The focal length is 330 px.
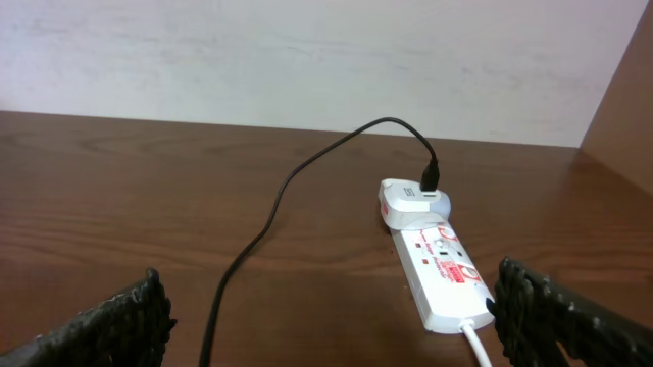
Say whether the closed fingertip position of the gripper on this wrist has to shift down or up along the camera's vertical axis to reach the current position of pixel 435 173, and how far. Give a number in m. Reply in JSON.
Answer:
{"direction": "up", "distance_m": 0.043}

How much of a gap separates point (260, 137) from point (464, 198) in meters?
0.341

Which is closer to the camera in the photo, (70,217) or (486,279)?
(486,279)

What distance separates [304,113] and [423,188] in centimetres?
31.7

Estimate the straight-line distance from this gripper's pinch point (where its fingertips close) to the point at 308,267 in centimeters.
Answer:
23.4

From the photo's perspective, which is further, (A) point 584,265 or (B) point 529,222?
(B) point 529,222

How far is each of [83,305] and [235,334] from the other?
0.423ft

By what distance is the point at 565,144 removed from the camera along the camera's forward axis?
0.656 metres

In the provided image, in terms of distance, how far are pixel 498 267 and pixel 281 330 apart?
0.241 metres

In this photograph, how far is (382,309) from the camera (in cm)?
28.8

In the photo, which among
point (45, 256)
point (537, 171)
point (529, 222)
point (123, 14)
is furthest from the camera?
point (537, 171)

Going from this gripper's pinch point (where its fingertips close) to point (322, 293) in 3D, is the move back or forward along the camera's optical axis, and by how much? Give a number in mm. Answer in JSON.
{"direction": "forward", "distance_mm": 204}

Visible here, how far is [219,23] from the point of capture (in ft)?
1.707

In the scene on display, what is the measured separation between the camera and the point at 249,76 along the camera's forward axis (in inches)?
22.22

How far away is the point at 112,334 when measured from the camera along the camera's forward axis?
71 millimetres

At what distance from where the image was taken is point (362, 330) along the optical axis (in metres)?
0.267

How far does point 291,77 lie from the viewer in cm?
56.9

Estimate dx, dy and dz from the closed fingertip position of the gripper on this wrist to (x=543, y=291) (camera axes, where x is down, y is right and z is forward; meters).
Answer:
(-0.009, 0.052, -0.017)

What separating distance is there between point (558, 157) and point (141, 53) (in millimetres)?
755

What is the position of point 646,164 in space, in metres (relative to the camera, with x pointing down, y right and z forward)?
(-0.027, 0.506, 0.514)

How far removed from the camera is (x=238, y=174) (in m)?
0.461

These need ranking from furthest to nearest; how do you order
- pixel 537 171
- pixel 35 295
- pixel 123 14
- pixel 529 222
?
pixel 537 171, pixel 123 14, pixel 529 222, pixel 35 295

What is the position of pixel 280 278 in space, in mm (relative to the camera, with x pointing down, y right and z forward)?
(90, -40, 309)

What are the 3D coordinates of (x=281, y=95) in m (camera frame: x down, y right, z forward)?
(-0.152, -0.074, 0.582)

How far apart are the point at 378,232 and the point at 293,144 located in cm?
24.7

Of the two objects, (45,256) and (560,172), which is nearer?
(45,256)

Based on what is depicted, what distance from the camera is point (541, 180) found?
1.712 feet
